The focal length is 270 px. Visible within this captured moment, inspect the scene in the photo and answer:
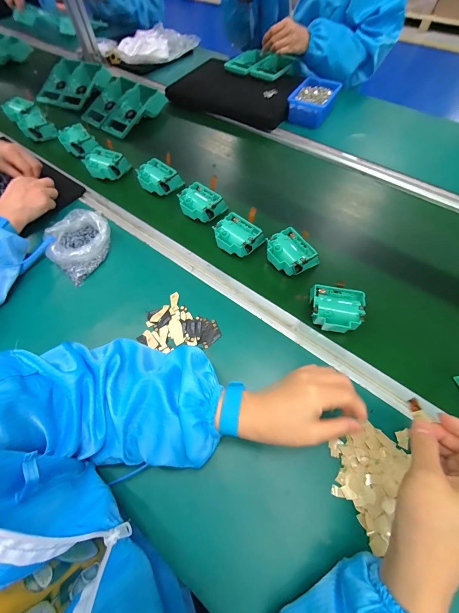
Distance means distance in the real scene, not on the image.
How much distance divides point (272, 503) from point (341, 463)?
0.096 m

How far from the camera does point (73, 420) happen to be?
0.289m

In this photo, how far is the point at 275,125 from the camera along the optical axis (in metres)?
0.711

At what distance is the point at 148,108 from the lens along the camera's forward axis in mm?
710

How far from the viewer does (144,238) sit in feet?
1.701

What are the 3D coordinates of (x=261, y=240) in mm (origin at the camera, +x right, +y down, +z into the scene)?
(58, -121, 490)

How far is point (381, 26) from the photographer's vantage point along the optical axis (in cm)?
76.1

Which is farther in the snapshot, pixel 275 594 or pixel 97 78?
pixel 97 78

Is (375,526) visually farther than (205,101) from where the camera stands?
No

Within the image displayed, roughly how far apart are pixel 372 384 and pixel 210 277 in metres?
0.297

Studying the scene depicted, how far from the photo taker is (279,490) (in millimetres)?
321

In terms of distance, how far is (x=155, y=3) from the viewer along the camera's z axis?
3.961 ft

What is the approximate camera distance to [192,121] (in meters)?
0.739

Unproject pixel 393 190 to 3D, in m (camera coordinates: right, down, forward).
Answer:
(0.352, -0.249, 0.573)

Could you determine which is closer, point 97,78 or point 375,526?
point 375,526

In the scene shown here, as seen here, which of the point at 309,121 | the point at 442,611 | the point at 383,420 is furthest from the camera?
the point at 309,121

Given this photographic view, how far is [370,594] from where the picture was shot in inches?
8.58

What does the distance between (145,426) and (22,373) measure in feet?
0.444

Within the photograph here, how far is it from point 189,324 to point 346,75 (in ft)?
2.999

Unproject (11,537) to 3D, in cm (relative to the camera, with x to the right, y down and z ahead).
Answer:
(-12.7, 13.5, 15.6)

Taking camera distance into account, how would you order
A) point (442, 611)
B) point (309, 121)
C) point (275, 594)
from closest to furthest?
1. point (442, 611)
2. point (275, 594)
3. point (309, 121)

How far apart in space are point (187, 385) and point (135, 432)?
0.079 m

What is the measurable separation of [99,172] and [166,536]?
66.2 centimetres
